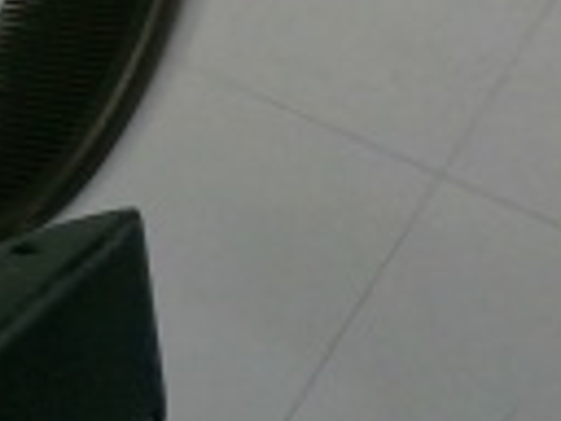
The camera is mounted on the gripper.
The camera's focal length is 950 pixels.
Question: Estimate depth: the spot at pixel 479,129. In meters, please. A rough figure will do.
Answer: 0.22

Question: What's the distance to the comb located at 102,2 from the camera position in meters? A rough figure will do.
Answer: 0.27

Question: Let me know the depth of the spot at pixel 536,111. In meters, please. A rough figure will do.
Answer: 0.22

Question: Work out whether the spot at pixel 50,304 or the spot at pixel 449,120 is the more distant one.
Answer: spot at pixel 449,120

Question: What is the depth value of the spot at pixel 506,72 in meters? A rough figure will do.
Answer: 0.23

Question: Where along the depth axis is the spot at pixel 295,81, counting from the camera in meters? A rough figure will do.
Answer: 0.25

Question: Under 0.6 m from the camera, the spot at pixel 116,81?
Answer: Yes

